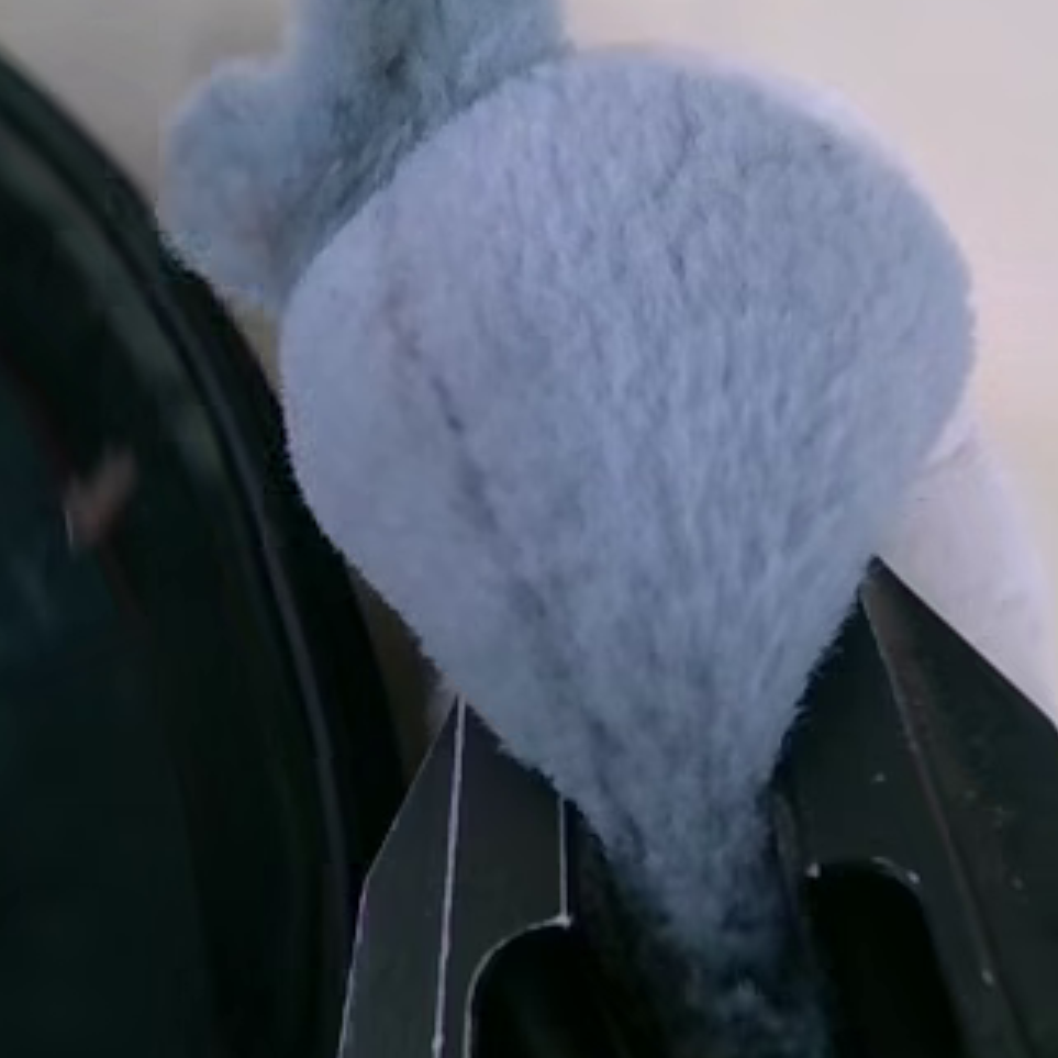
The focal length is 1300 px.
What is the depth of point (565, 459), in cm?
6.6
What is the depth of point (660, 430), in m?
0.065
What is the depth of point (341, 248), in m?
0.074
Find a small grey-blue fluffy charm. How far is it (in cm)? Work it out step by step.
Position in the image: (634, 413)
Opposite edges: (399, 618), (951, 239)
Span in pixels = √((951 − 399)² + (618 − 239)²) = 670 px
Actual span ≈ 3.6 cm
Distance = focal length × actual span ÷ span in pixels = 1300 × 3.6 ÷ 670 = 7.0 cm
